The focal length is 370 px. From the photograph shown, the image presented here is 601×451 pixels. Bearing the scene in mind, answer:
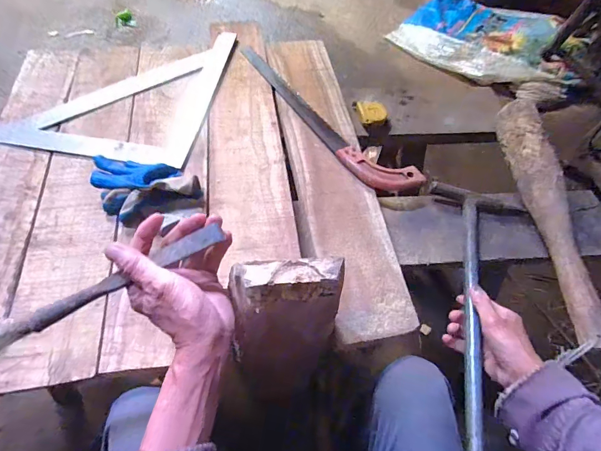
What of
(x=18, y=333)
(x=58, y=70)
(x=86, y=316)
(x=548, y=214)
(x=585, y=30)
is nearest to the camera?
(x=18, y=333)

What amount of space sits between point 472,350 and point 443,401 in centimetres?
9.6

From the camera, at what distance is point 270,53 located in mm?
818

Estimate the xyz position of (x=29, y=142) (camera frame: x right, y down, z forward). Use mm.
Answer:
(-476, -146, 630)

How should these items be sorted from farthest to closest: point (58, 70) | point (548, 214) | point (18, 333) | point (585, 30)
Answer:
point (585, 30) → point (58, 70) → point (548, 214) → point (18, 333)

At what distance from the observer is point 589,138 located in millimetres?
1341

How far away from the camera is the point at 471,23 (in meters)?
1.81

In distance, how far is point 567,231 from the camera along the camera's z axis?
1.956ft

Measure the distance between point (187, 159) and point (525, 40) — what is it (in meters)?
1.70

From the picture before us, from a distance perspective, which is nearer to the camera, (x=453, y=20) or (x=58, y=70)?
(x=58, y=70)

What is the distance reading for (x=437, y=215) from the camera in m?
0.65

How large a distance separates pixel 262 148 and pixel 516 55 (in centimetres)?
144.6

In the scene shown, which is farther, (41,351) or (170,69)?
(170,69)

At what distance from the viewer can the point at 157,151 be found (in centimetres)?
63.9

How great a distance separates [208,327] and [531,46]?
6.118ft

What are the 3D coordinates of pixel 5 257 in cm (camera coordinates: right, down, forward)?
(-42.7, 4.6, 51.9)

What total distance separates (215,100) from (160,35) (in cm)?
131.0

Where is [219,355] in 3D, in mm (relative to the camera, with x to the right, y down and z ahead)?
(-74, 119, 334)

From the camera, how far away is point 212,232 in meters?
0.35

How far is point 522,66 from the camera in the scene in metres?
1.53

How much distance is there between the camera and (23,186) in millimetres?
584

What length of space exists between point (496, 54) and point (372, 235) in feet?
4.77

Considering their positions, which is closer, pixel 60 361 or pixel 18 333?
pixel 18 333
